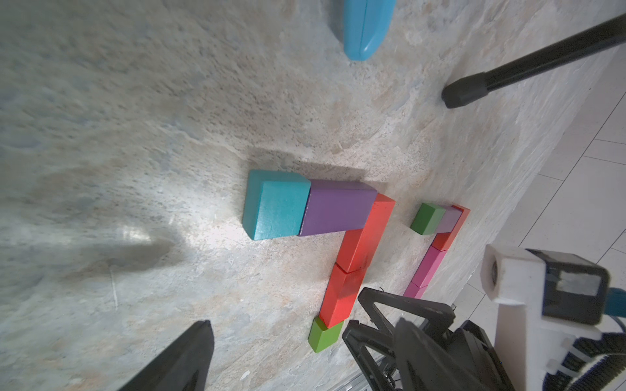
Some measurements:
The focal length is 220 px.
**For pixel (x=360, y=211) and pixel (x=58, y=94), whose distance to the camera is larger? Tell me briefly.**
The more distant is pixel (x=360, y=211).

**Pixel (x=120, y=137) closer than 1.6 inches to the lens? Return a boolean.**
false

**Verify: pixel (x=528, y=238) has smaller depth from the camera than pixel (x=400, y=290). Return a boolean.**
false

